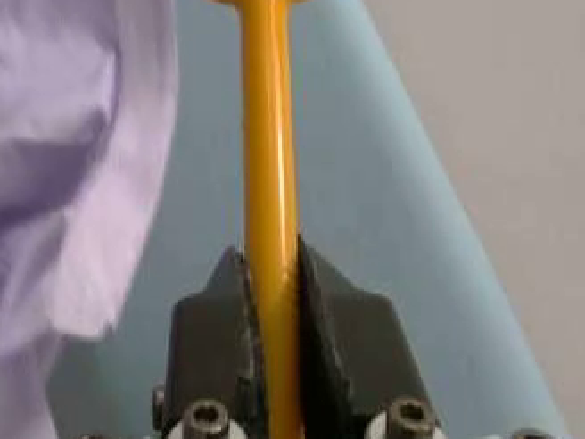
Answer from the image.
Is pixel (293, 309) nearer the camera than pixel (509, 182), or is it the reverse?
Pixel (293, 309).
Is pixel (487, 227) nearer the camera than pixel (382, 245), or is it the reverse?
Pixel (382, 245).
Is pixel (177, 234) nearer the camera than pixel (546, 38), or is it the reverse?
Pixel (177, 234).
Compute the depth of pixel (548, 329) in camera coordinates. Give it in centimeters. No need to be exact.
67 centimetres.
